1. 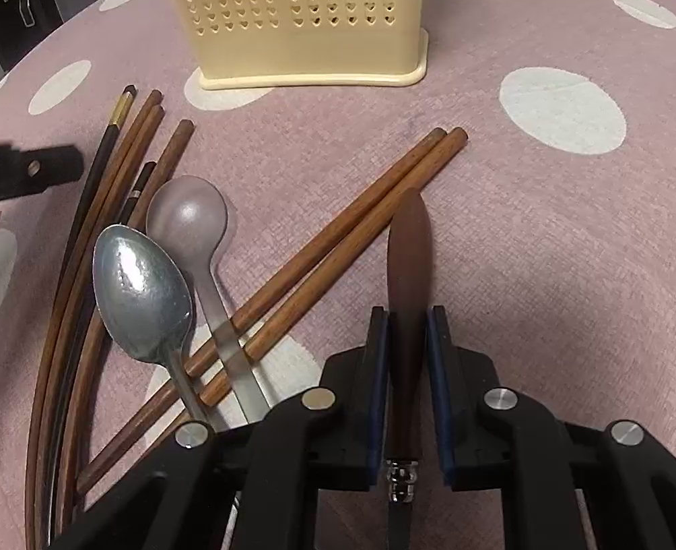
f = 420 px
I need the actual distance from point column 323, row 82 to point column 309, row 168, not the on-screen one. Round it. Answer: 6 cm
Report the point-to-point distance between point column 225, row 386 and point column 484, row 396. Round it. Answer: 8 cm
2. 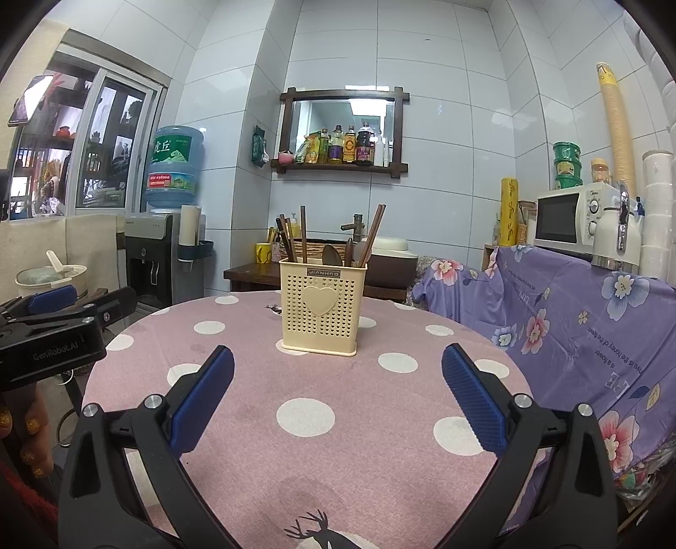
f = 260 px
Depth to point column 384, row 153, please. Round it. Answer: 127 cm
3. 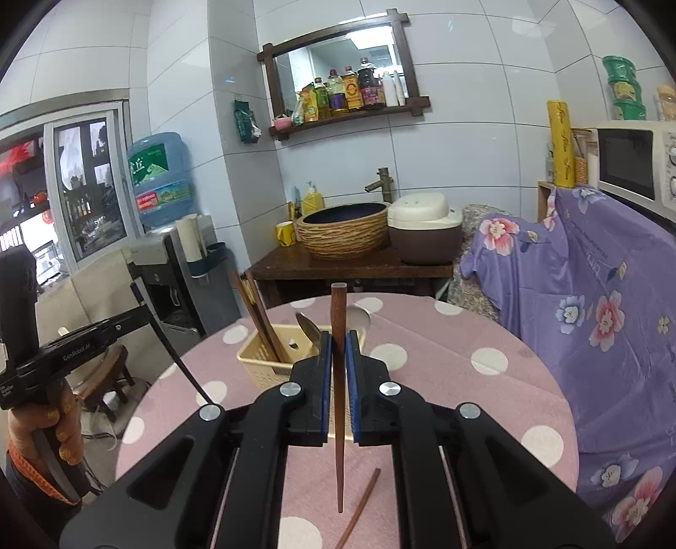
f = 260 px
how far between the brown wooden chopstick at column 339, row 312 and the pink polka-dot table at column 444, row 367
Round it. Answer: 36 cm
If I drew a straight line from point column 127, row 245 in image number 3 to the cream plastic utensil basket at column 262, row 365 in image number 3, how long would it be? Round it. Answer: 111 cm
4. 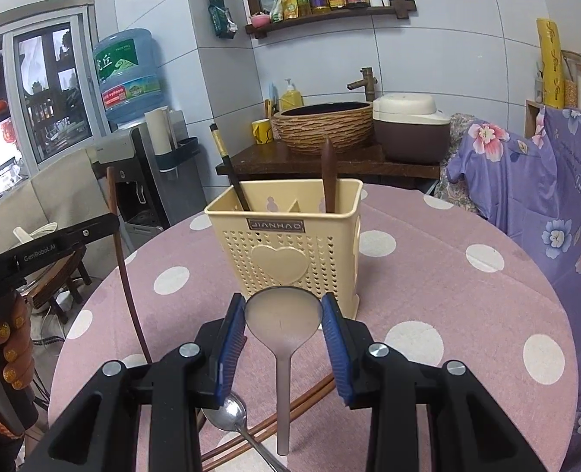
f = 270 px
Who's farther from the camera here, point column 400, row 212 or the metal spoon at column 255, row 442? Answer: point column 400, row 212
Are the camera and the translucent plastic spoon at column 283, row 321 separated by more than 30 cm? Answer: no
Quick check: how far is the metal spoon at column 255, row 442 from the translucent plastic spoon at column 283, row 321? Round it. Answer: 16 cm
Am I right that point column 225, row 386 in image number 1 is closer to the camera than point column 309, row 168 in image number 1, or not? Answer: yes
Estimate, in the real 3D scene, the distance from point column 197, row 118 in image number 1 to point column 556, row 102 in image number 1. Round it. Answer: 19 cm
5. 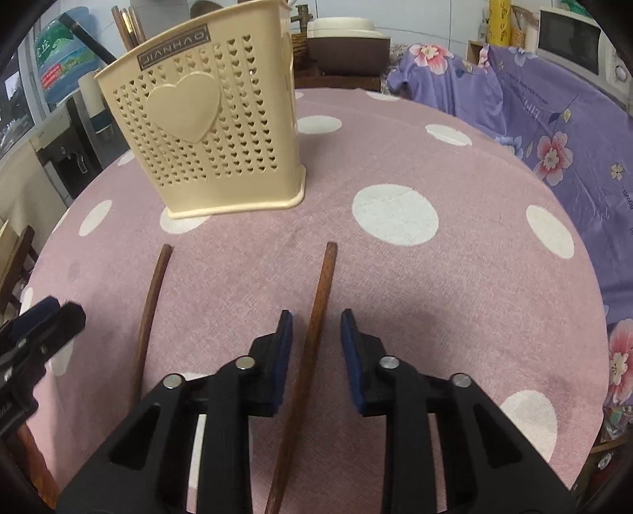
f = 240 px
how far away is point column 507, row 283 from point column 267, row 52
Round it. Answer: 21 cm
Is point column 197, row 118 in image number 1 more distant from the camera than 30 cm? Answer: no
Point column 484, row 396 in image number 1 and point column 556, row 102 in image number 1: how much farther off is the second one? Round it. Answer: 10 cm
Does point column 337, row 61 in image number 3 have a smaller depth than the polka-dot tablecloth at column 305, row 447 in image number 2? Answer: no
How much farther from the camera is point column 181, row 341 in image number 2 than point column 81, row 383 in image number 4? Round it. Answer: 17 cm
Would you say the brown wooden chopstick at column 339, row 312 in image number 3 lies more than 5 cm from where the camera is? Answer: yes
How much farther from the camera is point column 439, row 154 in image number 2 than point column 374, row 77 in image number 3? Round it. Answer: 44 cm
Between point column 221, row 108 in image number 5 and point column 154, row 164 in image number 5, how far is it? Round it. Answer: 8 cm
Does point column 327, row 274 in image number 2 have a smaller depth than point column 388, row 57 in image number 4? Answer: yes
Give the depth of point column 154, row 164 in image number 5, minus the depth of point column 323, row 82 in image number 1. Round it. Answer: -4 cm
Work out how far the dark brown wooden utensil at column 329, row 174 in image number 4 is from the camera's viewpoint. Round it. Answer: 24 cm
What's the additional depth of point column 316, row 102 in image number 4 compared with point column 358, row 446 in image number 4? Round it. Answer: 95 cm
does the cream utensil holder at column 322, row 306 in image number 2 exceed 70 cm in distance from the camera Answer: no
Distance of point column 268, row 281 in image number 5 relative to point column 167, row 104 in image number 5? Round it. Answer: 14 cm
